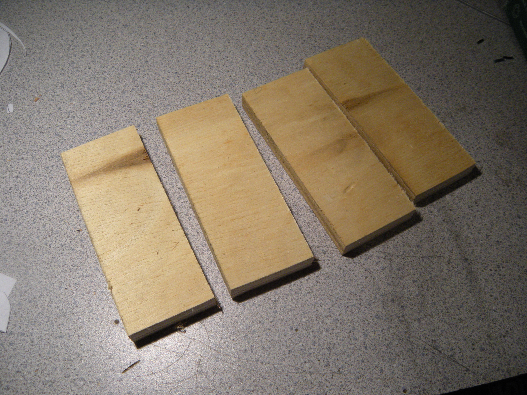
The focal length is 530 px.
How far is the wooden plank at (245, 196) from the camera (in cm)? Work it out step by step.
Edges: (197, 104), (274, 280)
Physical size ~ 10.9 cm
Size in pixels = sqrt((274 - 197)**2 + (280 - 104)**2) = 192 px
Depth = focal length * physical size / size in pixels = 530 * 10.9 / 192 = 30.1 cm
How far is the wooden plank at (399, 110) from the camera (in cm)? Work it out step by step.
Edges: (336, 46), (448, 185)
Physical size ~ 11.1 cm
Size in pixels = sqrt((448 - 336)**2 + (185 - 46)**2) = 179 px
Depth = focal length * physical size / size in pixels = 530 * 11.1 / 179 = 32.9 cm
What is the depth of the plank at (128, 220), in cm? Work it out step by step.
Edges: (90, 141), (173, 324)
Physical size ~ 11.0 cm
Size in pixels = sqrt((173 - 90)**2 + (324 - 141)**2) = 201 px
Depth = focal length * physical size / size in pixels = 530 * 11.0 / 201 = 29.0 cm
